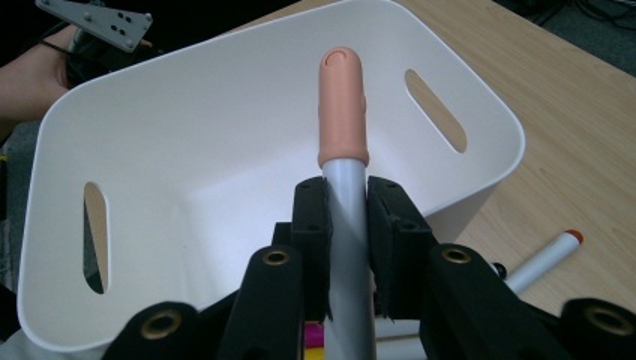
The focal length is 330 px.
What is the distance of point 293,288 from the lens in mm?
61

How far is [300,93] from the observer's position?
0.301 meters

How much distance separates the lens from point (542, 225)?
0.289 meters

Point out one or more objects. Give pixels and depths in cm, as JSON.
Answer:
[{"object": "marker", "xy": [342, 143], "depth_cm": 10.7}, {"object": "white bin", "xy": [47, 150], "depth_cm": 20.7}]

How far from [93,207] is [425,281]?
1.188 ft

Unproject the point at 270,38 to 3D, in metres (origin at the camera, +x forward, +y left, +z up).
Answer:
(0.248, 0.035, 0.109)

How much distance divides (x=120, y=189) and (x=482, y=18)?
1.622 feet

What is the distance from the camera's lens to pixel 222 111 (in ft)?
0.933

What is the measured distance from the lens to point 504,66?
39.9 centimetres

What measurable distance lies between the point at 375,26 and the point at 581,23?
1.585 m

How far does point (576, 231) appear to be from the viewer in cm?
27.0

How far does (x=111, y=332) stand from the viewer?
0.616 feet

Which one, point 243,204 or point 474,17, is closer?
point 243,204

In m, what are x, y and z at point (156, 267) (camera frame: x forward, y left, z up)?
(0.274, 0.135, -0.073)

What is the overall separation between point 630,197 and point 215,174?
0.392 metres

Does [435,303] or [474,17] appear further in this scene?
[474,17]

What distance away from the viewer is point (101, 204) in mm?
335

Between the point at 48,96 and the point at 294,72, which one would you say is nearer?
the point at 294,72
